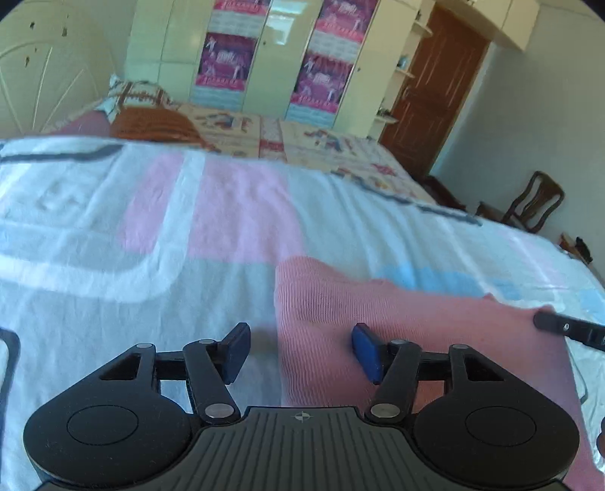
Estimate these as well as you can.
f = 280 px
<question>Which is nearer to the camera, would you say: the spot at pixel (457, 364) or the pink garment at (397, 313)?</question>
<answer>That would be the spot at pixel (457, 364).</answer>
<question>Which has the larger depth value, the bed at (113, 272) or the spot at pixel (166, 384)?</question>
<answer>The bed at (113, 272), I'd say.</answer>
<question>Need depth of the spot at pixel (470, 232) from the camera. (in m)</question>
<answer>The spot at pixel (470, 232) sits about 0.377m away.</answer>
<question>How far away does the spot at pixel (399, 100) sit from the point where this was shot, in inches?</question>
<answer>Approximately 97.4in.</answer>
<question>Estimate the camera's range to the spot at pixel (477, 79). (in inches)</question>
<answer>The spot at pixel (477, 79) sits about 89.5in away.</answer>
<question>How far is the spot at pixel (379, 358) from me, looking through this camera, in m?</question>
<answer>It's 0.104m away.</answer>
